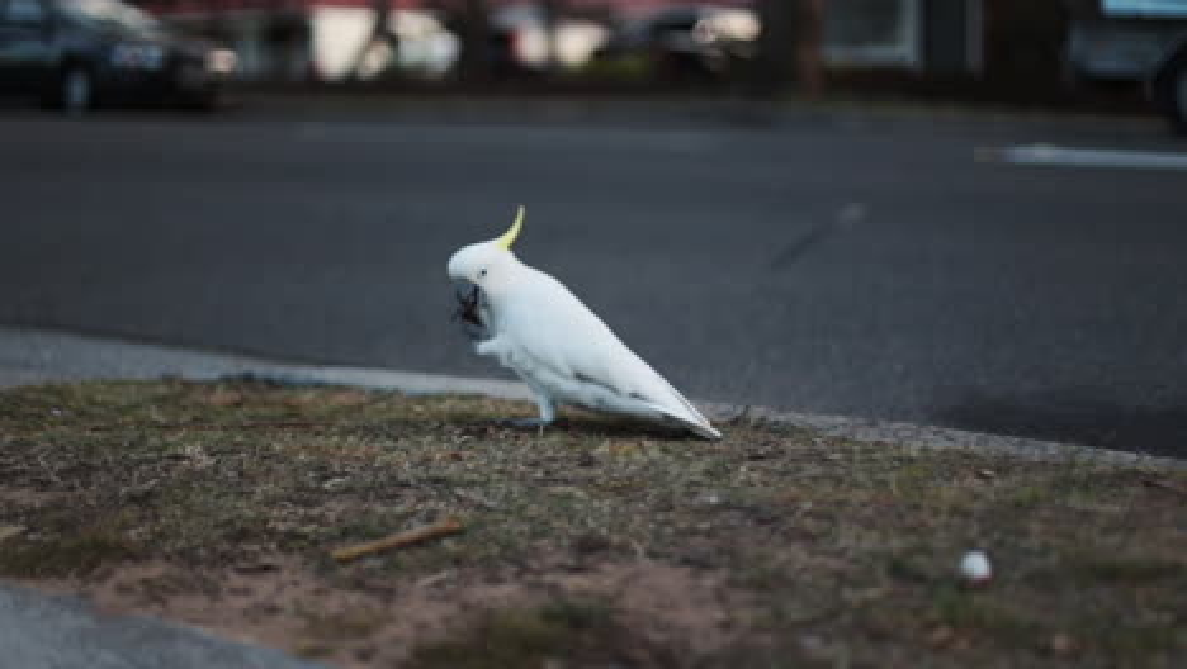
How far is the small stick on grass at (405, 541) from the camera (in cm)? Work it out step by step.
Edges: (332, 558), (462, 523)
Actual size ~ 32.1 cm
Apparent size = sqrt((462 - 332)**2 + (558 - 523)**2) = 135 px
Focal length ~ 1640 px
Depth = focal length * actual size / apparent size = 1640 * 32.1 / 135 = 390.0 cm
